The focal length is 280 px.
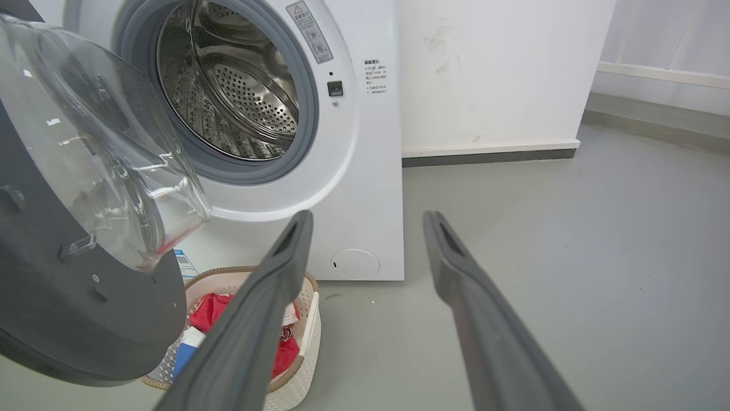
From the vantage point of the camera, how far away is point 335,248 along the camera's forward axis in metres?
0.623

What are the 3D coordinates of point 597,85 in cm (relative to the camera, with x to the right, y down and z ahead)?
(118.9, -58.6, 138.1)

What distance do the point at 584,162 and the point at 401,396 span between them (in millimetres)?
1077

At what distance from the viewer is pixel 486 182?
101.9cm

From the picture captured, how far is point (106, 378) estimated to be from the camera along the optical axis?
196 mm

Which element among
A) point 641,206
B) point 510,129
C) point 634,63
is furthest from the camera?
point 634,63

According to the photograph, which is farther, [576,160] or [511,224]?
[576,160]

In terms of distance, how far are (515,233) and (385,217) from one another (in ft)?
1.542

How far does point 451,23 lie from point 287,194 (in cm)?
73.5

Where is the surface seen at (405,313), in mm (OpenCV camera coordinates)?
(98, 257, 644)

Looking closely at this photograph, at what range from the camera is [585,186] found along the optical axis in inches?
36.91

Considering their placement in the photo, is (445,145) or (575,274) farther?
(445,145)

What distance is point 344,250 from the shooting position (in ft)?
2.051

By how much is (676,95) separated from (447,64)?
121.0cm

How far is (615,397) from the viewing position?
1.529ft

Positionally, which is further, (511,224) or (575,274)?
(511,224)

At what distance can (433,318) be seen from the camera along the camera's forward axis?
0.628 metres

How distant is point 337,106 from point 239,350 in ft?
1.420

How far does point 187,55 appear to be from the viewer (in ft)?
2.426

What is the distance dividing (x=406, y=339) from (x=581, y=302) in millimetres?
402

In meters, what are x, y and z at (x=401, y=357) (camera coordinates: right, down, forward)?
(0.079, 0.316, 0.567)

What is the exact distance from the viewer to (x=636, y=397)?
0.459m

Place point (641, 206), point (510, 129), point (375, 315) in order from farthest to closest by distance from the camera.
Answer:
point (510, 129) → point (641, 206) → point (375, 315)
